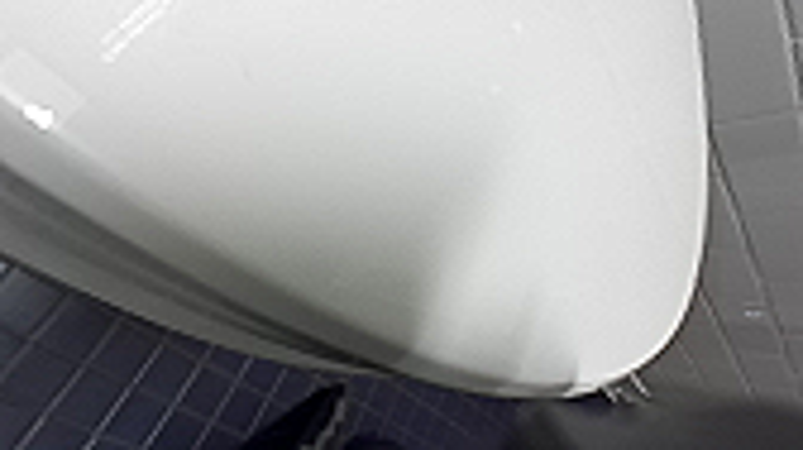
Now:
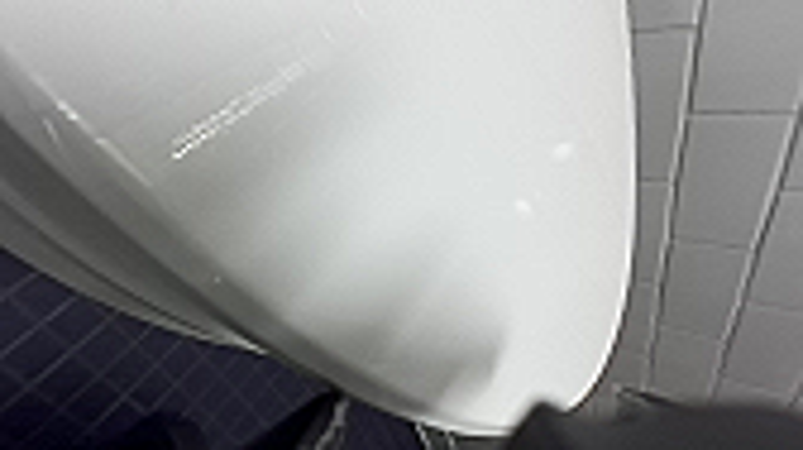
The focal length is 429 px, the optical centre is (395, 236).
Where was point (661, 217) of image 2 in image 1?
out of view
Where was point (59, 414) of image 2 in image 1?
out of view
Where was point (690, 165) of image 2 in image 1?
out of view
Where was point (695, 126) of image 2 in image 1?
out of view
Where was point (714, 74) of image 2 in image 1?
out of view
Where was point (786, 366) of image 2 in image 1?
out of view
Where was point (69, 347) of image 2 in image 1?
[265, 395]
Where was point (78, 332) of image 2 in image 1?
[269, 380]
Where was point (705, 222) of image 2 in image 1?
out of view
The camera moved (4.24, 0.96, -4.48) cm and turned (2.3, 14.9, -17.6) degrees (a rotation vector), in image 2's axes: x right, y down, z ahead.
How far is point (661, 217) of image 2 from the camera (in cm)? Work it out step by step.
Same point in image 1: out of view, so can't triangulate
Estimated depth ≈ 50.3 cm
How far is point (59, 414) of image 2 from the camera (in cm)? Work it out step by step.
Same point in image 1: out of view, so can't triangulate
Estimated depth ≈ 54.4 cm
